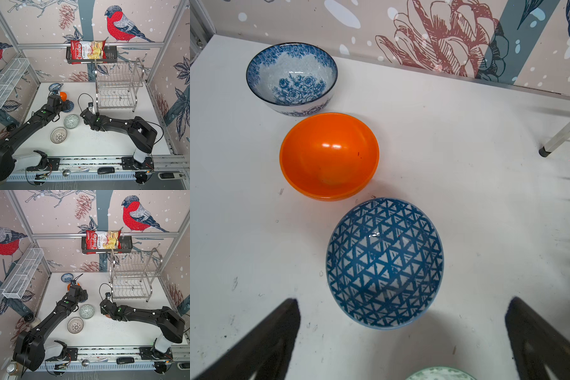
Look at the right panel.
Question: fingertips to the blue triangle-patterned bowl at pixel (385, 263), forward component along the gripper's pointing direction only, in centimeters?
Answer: 12.6 cm

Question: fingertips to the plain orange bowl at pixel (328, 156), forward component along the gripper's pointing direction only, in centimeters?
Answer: 21.6 cm

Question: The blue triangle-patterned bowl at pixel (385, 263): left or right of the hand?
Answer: Left

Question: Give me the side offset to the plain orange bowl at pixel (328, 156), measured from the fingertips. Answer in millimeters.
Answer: Left: 95 mm

